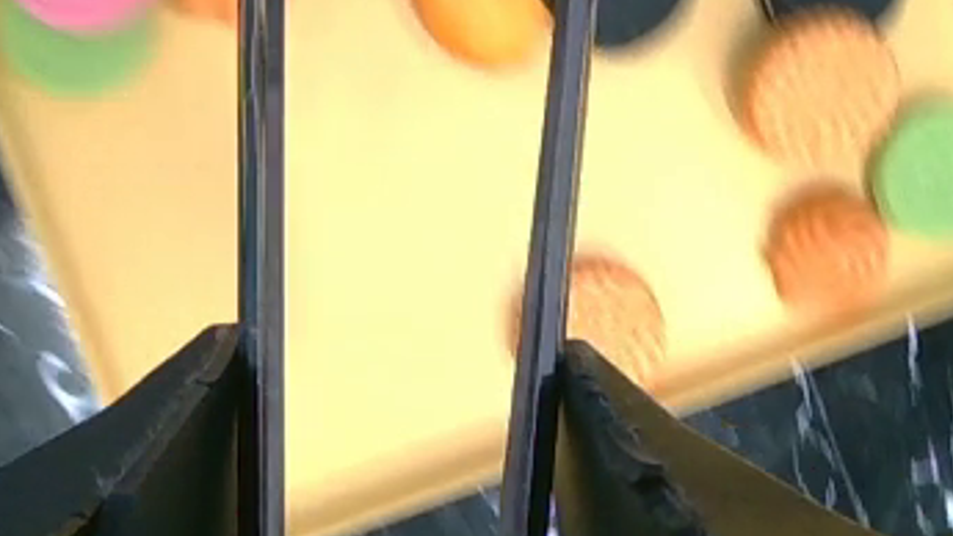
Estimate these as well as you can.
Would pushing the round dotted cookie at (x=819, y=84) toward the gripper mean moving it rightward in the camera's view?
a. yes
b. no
b. no
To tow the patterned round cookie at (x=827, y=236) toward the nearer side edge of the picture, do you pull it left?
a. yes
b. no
b. no
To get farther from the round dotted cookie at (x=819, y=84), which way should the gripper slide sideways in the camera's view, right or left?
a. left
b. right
a. left
